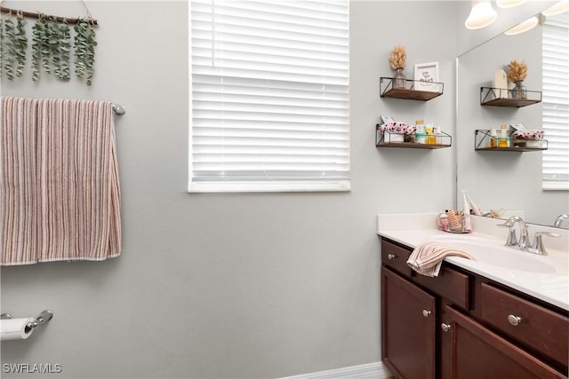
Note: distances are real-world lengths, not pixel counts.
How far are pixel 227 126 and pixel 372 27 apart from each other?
105 centimetres

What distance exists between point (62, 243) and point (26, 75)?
2.59 feet

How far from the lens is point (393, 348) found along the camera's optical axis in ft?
4.59

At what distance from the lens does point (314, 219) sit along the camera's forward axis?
1.45 m

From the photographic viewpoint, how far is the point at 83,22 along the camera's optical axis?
1.16 m

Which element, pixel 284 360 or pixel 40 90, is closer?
pixel 40 90

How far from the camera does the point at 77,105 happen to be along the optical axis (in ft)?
3.72

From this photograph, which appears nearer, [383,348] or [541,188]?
[541,188]

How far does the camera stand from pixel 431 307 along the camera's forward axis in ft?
3.59

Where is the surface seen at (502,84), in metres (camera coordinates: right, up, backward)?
(1.19, 0.57, -1.37)

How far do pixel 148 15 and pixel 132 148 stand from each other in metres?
0.66

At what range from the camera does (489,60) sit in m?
1.43

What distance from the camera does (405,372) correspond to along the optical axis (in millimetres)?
1279

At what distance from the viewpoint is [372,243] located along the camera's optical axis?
152cm

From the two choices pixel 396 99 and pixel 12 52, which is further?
pixel 396 99

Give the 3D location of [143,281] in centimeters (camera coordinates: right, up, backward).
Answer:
(-72, -47, -128)

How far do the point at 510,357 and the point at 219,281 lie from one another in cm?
119

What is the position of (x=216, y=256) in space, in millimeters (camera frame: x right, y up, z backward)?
(-364, -357, -1352)

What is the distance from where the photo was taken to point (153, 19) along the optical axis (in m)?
1.26

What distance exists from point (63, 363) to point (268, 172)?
1380mm

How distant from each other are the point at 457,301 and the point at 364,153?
86cm
